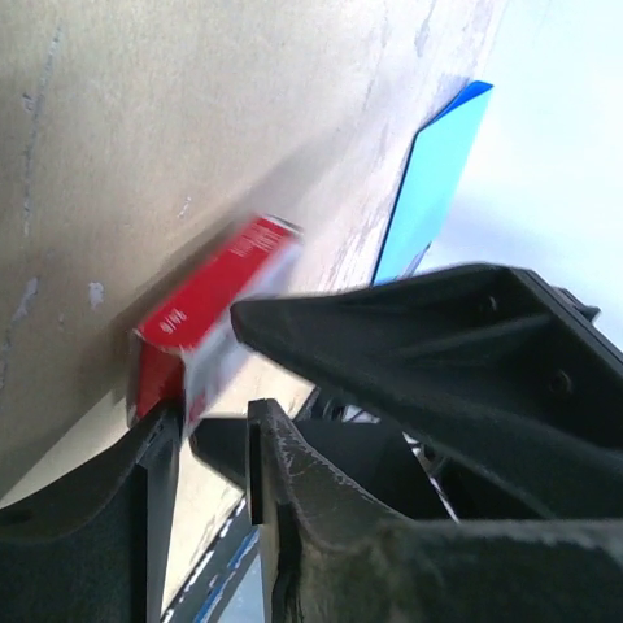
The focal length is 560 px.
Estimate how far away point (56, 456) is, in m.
0.14
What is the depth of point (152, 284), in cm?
15.0
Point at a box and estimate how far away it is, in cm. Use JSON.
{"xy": [190, 353], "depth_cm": 13.7}
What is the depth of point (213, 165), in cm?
15.4
